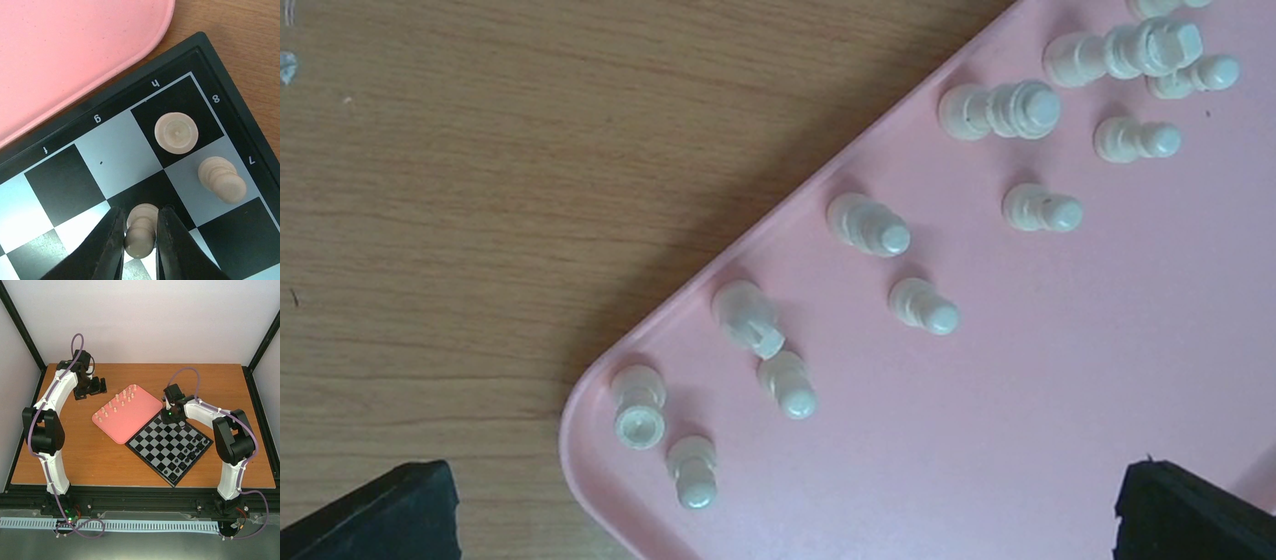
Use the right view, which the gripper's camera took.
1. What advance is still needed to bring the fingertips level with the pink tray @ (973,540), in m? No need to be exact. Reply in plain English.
The gripper's remaining advance to be level with the pink tray @ (973,540) is 0.12 meters.
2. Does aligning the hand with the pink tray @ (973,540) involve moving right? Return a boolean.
True
